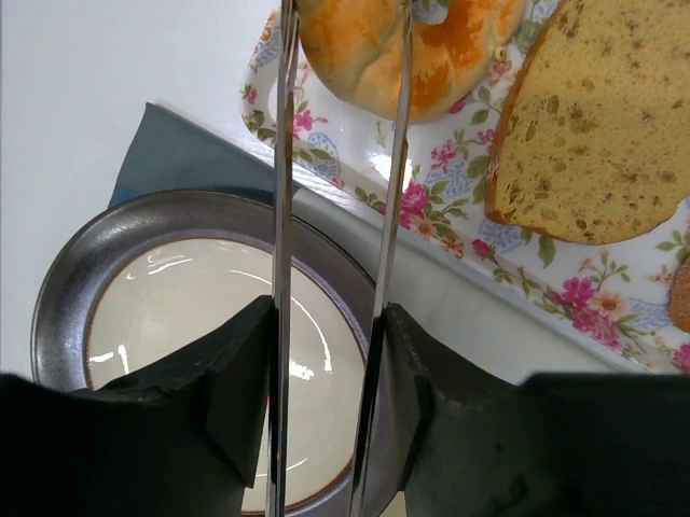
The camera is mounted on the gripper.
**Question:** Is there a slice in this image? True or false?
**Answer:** True.

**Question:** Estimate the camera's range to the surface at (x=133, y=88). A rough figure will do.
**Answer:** 23 cm.

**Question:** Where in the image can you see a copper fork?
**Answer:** No copper fork in view.

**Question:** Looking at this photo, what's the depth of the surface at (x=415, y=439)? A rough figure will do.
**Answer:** 9 cm.

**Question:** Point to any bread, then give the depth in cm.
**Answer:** (x=345, y=55), 17 cm

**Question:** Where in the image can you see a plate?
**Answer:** (x=59, y=312)

